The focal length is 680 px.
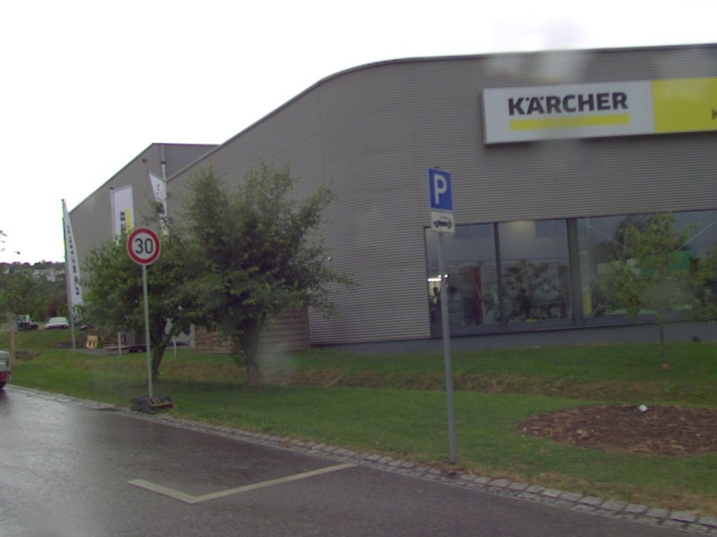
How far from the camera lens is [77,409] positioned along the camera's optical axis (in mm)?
11677

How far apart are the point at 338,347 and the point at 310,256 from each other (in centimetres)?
655

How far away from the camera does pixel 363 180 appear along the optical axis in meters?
19.5

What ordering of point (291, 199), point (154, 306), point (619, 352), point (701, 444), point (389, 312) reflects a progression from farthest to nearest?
1. point (389, 312)
2. point (619, 352)
3. point (291, 199)
4. point (154, 306)
5. point (701, 444)

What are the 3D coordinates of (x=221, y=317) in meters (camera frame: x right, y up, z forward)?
(-2.71, -0.94, 13.33)

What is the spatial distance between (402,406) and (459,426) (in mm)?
1547

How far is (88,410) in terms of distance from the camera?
11617 millimetres

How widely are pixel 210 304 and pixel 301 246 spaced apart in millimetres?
2288

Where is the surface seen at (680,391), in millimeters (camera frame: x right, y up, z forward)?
(6320, -2355, 13404)

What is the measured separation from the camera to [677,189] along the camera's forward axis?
19.8 metres

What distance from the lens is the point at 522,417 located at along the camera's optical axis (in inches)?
375

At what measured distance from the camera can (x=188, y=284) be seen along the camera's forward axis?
11357 millimetres

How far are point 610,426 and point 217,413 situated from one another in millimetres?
5678

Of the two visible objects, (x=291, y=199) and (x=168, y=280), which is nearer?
(x=168, y=280)

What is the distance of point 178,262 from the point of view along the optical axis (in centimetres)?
1249

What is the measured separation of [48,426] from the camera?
9.76 m

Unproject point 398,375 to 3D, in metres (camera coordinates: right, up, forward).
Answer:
(0.90, -2.39, 15.38)

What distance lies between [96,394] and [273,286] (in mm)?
4234

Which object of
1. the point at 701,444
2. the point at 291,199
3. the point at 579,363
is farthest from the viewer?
the point at 579,363

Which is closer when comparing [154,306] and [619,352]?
[154,306]

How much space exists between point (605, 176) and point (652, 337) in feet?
15.2

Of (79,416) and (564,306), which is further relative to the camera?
(564,306)

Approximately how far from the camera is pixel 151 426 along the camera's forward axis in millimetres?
10291
